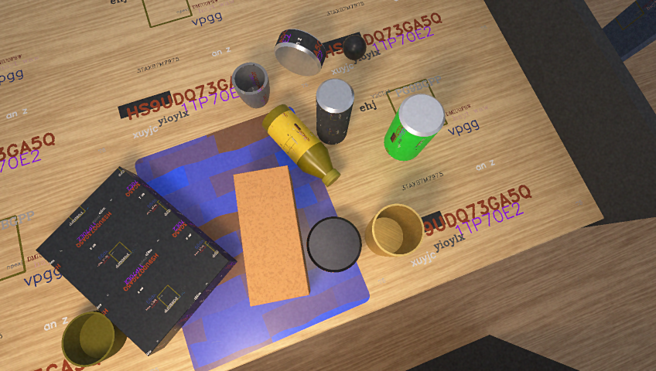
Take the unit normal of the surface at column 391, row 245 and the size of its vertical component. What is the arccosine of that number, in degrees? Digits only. 0
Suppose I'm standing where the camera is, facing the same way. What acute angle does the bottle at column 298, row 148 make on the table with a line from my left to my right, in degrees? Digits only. 48
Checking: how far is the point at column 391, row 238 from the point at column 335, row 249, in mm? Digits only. 100
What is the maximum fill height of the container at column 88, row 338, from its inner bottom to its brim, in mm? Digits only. 32
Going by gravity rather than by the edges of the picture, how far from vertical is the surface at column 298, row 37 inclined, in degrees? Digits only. 90
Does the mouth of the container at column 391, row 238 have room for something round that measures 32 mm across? yes
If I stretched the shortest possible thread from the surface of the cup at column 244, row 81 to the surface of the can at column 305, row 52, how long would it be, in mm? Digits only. 38
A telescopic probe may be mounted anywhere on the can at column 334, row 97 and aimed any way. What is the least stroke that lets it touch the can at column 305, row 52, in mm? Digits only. 72
